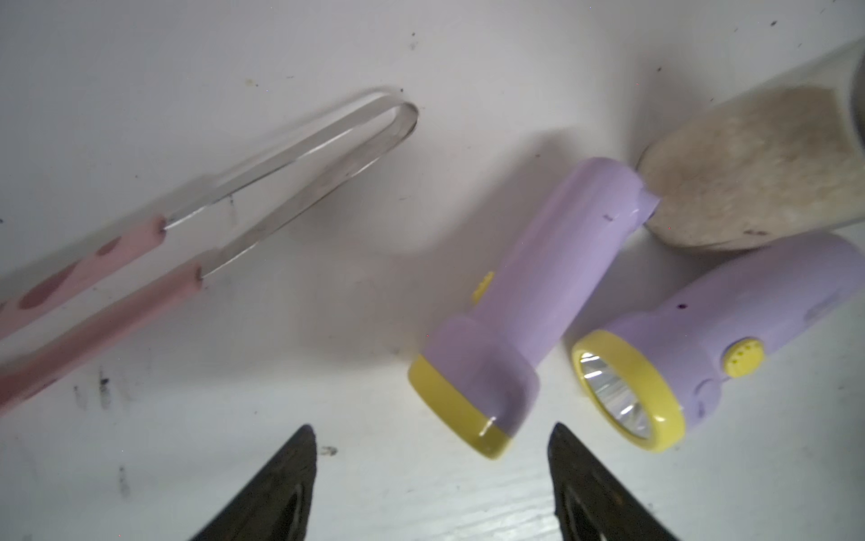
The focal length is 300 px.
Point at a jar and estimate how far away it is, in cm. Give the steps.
Pixel: (748, 172)
Endpoints: (745, 91), (780, 237)
Apparent span = sqrt((780 - 745)**2 + (237 - 91)**2) = 150 px
Actual span ~ 5.4 cm
Distance from the camera = focal length * actual span / apparent span = 300 * 5.4 / 150 = 10.8 cm
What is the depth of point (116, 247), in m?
0.106
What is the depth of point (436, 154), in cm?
14.9
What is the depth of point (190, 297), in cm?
13.4
